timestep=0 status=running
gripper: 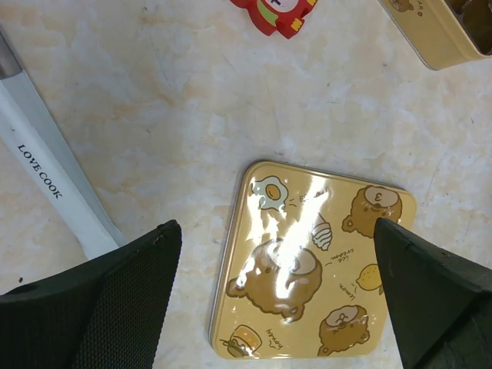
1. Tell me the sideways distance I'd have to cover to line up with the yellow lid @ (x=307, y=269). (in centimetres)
3 centimetres right
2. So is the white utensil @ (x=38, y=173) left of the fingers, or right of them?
left
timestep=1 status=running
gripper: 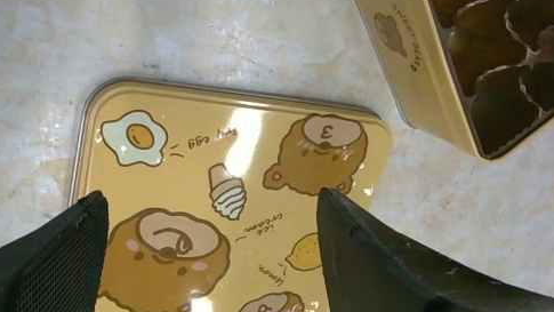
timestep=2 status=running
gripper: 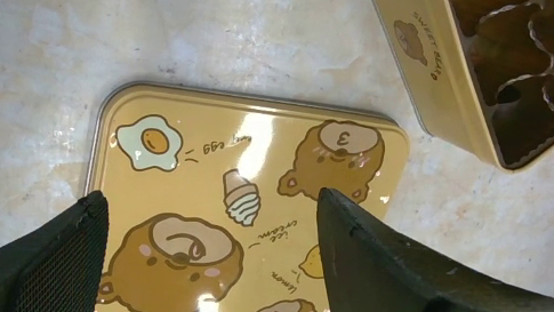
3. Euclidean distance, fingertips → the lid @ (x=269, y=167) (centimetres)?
12 centimetres
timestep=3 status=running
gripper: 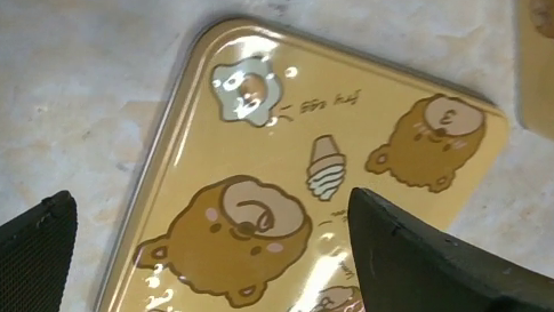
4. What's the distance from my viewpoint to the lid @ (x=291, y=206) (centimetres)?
24 centimetres
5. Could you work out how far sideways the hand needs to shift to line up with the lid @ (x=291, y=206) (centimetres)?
4 centimetres right
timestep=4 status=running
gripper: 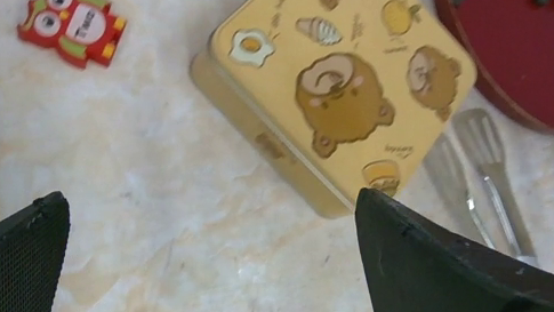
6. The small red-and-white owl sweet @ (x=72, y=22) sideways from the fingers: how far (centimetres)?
10 centimetres left
